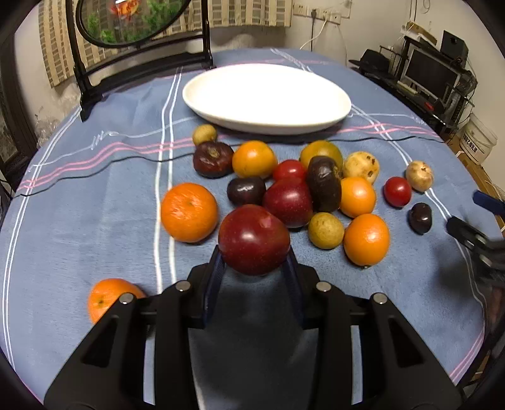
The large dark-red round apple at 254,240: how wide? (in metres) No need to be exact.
0.04
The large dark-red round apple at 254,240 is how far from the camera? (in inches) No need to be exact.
4
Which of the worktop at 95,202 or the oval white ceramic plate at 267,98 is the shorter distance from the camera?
worktop
